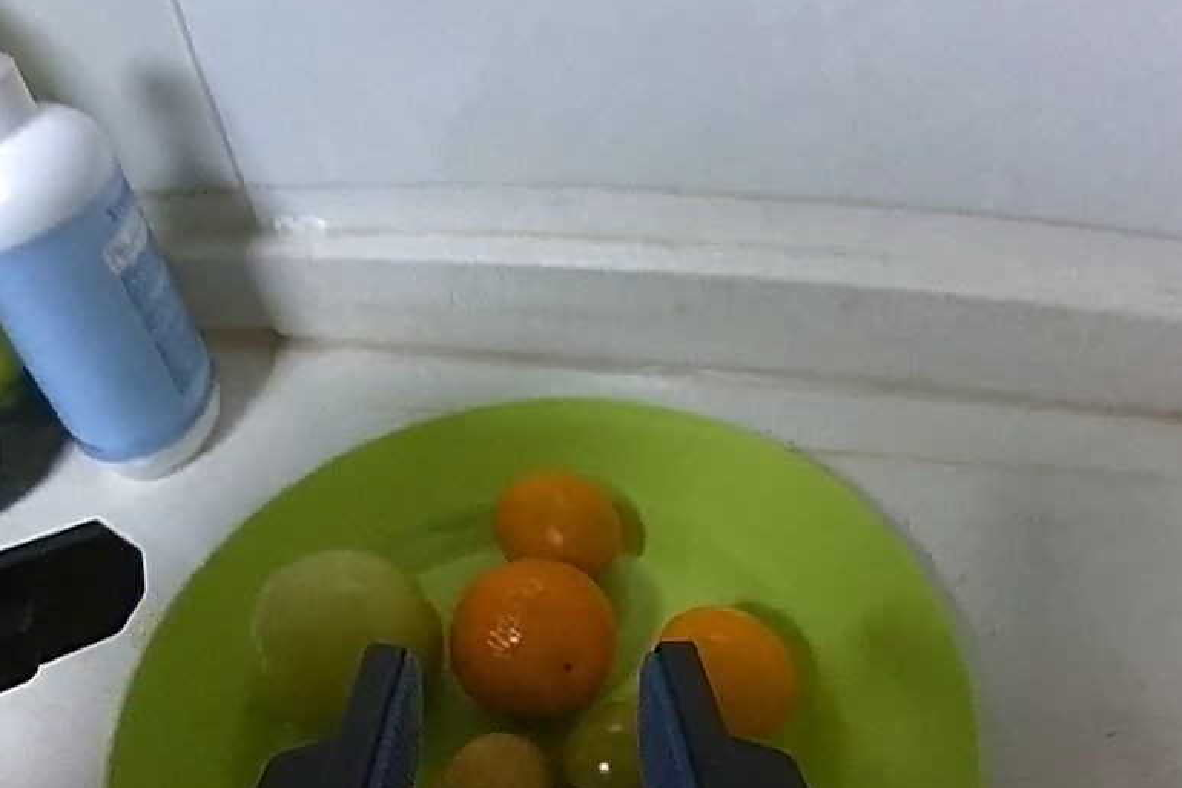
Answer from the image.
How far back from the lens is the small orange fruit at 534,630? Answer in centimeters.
The depth is 21.7 centimeters.

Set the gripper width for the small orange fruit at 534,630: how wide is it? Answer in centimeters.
roughly 3.9 centimeters

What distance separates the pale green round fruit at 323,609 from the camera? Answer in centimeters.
Around 22.2 centimeters.

